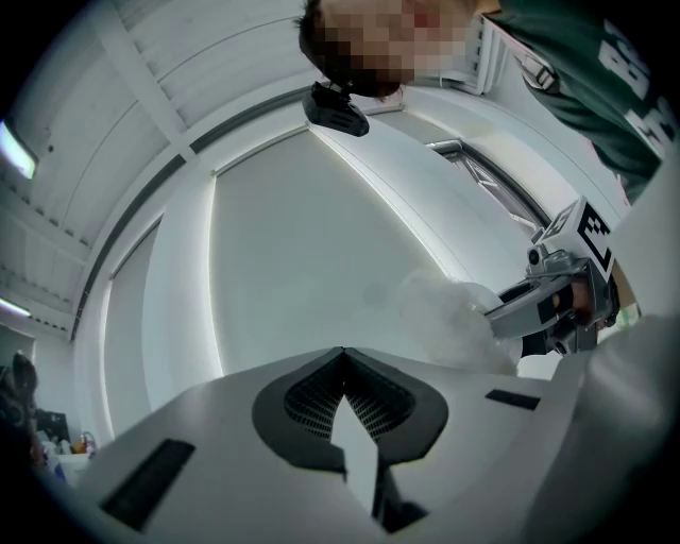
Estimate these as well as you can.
Q: Estimate the true distance between point <486, 264> and point <408, 199>. (in cm)
A: 28 cm
Q: Check whether the distance from the camera to point <401, 287> is below 20 cm. Write 1 for yes and 0 for no.
A: 0
Q: distance from camera to point <301, 339> (cm)?
A: 41 cm
Q: how far away is point <471, 245> from the camera in this shot
(in cm)
A: 31 cm
Q: Work out whether point <306, 271> or point <330, 149> is the more distant one.
A: point <330, 149>
Q: Please determine how far apart point <306, 271> and point <301, 339> are. (in cm)
A: 20 cm
Q: How far off is point <486, 264> from whoever took this picture (cm)?
A: 28 cm
Q: How far off is point <408, 199> from whoever took this picture (cm)?
A: 44 cm
